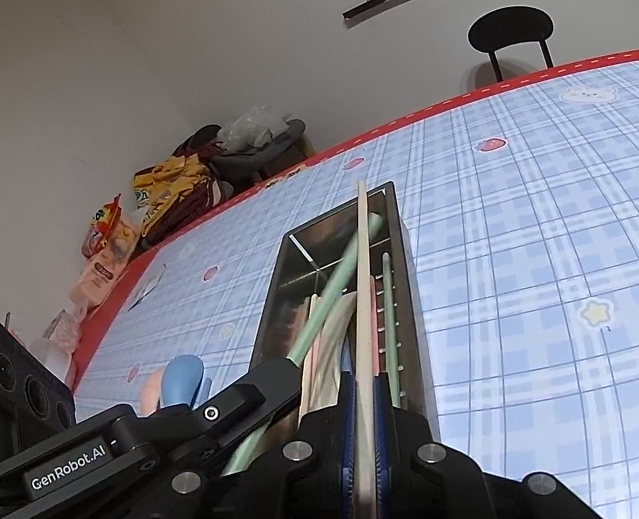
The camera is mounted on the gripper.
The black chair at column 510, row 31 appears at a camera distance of 71.2 centimeters.
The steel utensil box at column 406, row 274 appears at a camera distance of 17.0 centimeters.
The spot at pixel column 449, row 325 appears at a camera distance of 18.3 centimeters.
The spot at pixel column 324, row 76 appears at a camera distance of 112.4 centimeters.
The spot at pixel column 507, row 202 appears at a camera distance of 22.7 centimeters.
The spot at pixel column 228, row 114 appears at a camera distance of 129.0 centimeters.
